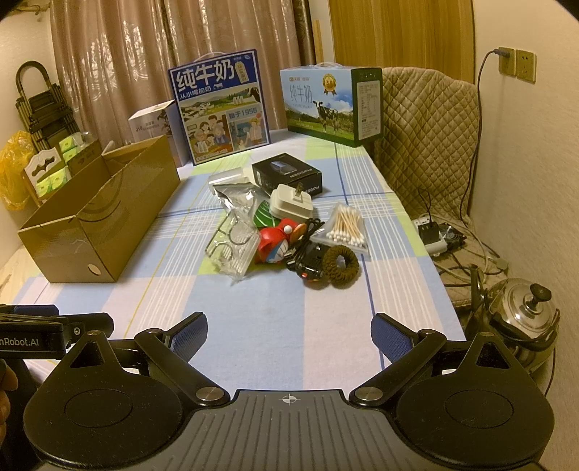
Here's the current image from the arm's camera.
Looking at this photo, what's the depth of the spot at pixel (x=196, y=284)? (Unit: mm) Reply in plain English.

In camera coordinates, the spot at pixel (x=196, y=284) has a depth of 347 millimeters.

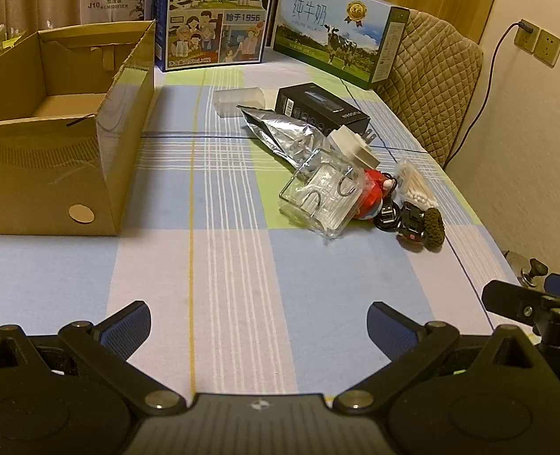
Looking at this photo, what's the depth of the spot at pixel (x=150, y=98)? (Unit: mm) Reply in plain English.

In camera coordinates, the spot at pixel (x=150, y=98) has a depth of 465 millimeters.

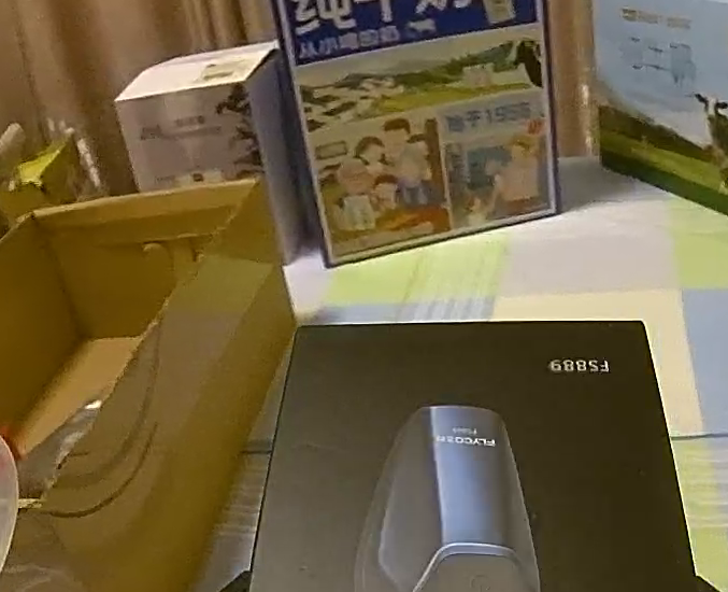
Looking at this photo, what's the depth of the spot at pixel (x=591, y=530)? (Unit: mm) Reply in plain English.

In camera coordinates, the spot at pixel (x=591, y=530) has a depth of 118 millimeters.

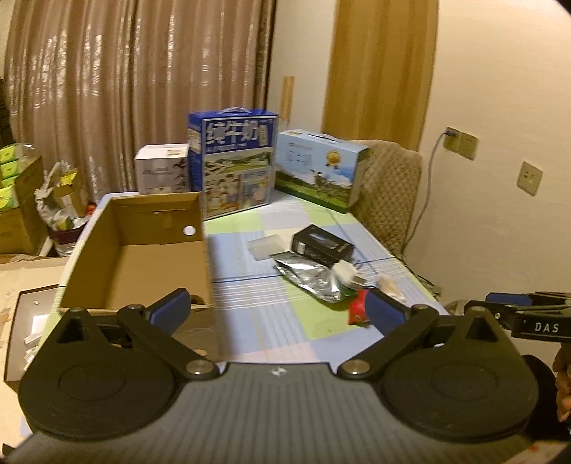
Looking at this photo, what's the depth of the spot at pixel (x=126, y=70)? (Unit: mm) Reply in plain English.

In camera coordinates, the spot at pixel (x=126, y=70) has a depth of 1171 millimeters.

